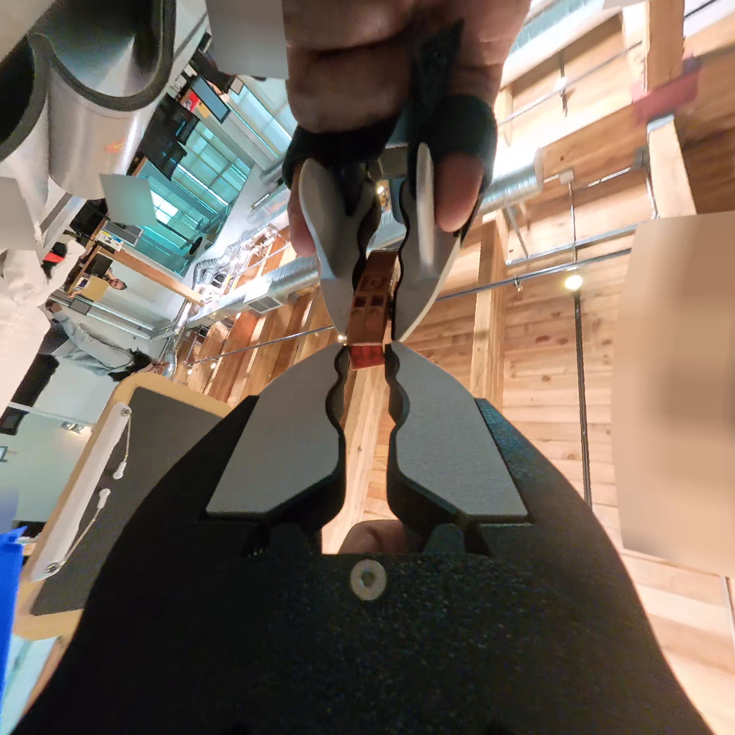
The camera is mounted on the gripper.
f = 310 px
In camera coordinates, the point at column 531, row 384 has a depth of 8.3 ft.
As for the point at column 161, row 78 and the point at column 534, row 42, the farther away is the point at column 534, row 42.
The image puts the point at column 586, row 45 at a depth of 12.0 ft.
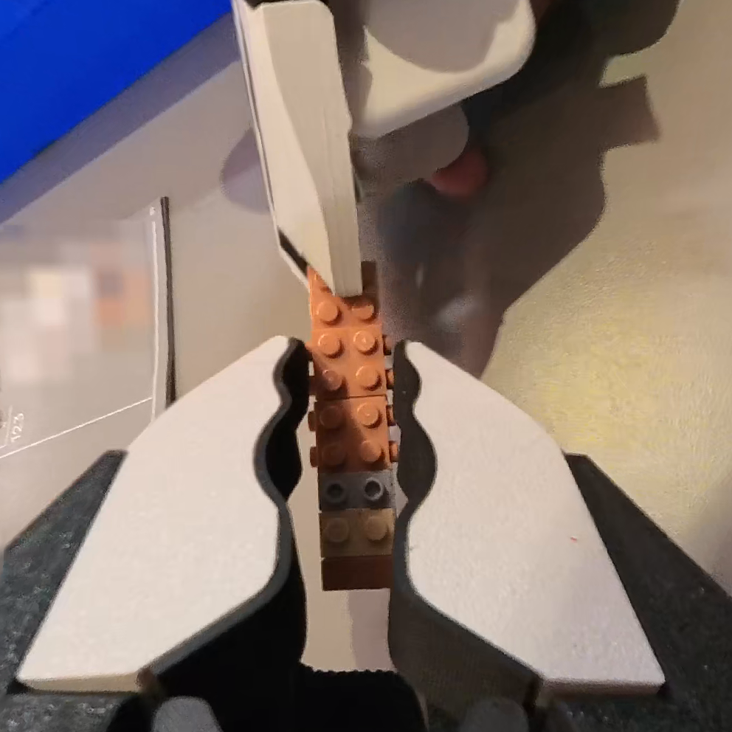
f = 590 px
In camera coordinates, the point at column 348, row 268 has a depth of 0.4 ft.
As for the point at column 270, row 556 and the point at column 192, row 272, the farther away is the point at column 192, row 272.
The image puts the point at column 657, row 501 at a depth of 0.5 ft.
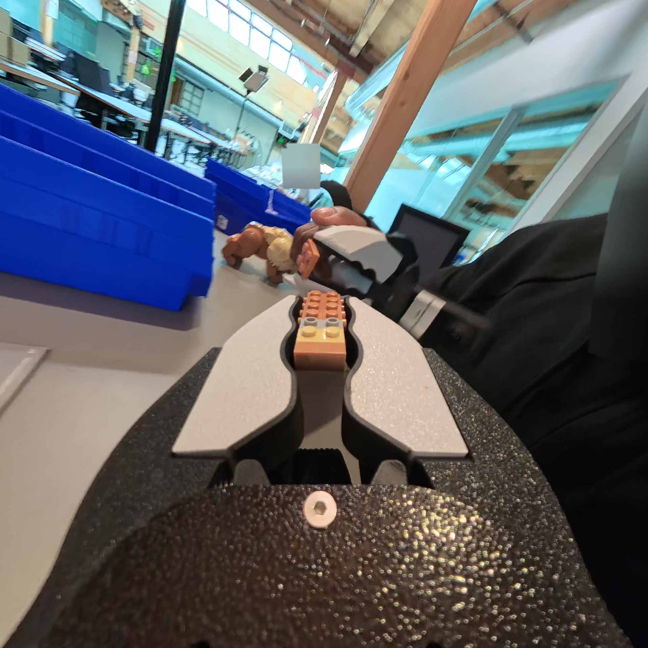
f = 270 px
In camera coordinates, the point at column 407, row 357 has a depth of 0.3 ft.
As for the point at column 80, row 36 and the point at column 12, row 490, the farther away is the point at column 80, row 36.
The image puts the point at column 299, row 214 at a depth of 3.0 ft.
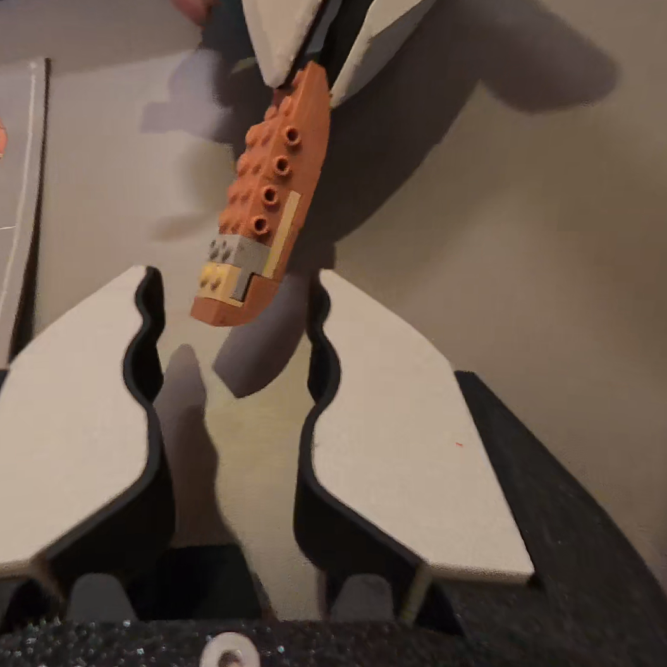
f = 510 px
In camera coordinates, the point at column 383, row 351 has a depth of 0.3 ft.
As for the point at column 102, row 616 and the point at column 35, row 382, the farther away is the point at column 35, row 382.
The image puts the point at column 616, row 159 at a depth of 0.7 ft.
